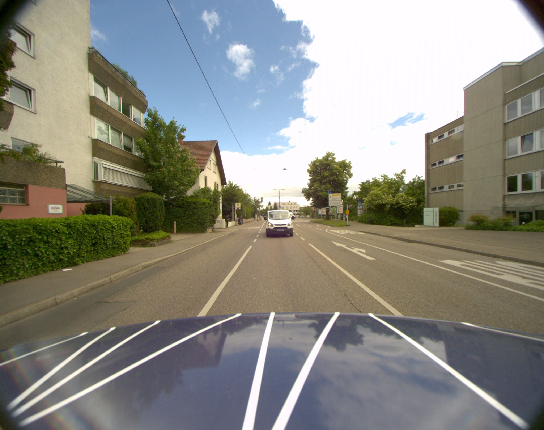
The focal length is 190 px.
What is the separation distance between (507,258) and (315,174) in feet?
124

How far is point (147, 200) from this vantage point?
10.4m

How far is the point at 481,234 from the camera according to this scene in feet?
47.2

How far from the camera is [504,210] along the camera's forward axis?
1750 centimetres

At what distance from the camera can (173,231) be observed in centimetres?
1723

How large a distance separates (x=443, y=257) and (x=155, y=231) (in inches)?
564

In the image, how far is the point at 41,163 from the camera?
25.3ft

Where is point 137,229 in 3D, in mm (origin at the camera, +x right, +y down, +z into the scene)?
(-8668, 805, 12176)

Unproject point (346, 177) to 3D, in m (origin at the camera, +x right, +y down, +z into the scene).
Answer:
(14.71, -7.95, 38.24)

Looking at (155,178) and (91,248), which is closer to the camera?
(91,248)

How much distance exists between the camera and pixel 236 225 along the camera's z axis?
97.2 feet

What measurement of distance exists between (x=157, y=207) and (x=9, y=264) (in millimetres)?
6572

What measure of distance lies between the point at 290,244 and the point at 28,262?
984 cm

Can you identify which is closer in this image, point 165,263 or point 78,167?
point 165,263

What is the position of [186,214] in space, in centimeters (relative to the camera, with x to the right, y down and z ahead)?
(-789, -27, 1739)

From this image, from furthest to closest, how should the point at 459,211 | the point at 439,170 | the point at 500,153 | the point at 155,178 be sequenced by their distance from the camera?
the point at 439,170 > the point at 459,211 > the point at 500,153 > the point at 155,178

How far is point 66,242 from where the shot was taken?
573 cm

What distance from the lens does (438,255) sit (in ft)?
28.7

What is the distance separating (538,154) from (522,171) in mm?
1483

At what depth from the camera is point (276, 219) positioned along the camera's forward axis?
16140 millimetres

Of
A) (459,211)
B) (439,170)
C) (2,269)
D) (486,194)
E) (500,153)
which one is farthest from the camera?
(439,170)

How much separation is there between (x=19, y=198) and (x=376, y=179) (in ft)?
146

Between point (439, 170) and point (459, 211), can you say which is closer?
point (459, 211)
